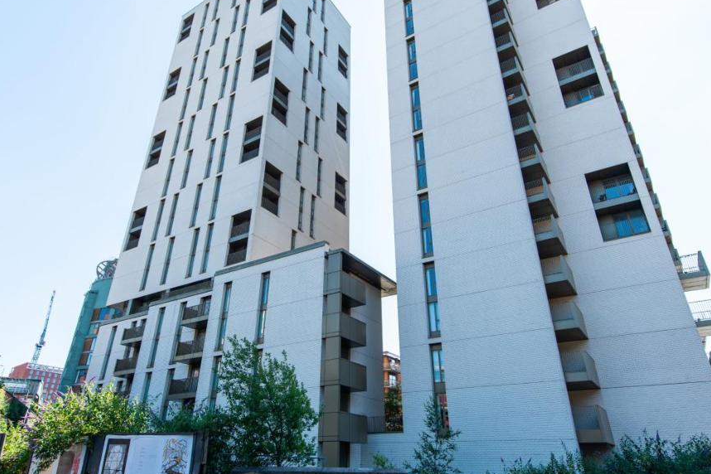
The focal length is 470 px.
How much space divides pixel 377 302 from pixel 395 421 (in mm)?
7400

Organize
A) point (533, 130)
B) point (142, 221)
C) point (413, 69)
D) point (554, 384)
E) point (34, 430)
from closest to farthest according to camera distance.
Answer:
point (34, 430) → point (554, 384) → point (533, 130) → point (413, 69) → point (142, 221)

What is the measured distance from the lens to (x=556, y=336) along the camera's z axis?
957 inches

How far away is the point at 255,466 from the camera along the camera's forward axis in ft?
44.4

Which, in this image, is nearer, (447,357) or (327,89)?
(447,357)

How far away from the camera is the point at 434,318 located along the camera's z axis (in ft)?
85.9

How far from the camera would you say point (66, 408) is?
48.4ft

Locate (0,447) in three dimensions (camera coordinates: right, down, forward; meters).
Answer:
(-11.57, 6.81, 15.16)

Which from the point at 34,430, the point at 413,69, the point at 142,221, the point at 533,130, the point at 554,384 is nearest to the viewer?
the point at 34,430

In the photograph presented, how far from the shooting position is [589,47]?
104 feet

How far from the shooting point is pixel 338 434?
23.6 metres

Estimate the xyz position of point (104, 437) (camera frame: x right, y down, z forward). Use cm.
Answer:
(-763, 606, 1424)

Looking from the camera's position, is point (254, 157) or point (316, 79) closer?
point (254, 157)

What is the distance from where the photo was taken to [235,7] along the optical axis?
167 feet

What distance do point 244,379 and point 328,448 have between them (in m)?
9.66

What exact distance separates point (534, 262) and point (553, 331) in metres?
3.51

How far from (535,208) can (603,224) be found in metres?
3.99

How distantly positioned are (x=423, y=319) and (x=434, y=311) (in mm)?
762

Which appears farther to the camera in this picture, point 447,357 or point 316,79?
point 316,79

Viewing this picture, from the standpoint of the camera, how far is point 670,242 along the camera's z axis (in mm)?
30798

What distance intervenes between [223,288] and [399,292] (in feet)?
40.1

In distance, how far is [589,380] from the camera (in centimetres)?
2278

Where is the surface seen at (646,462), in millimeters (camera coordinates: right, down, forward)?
(9717, 7525, 16289)
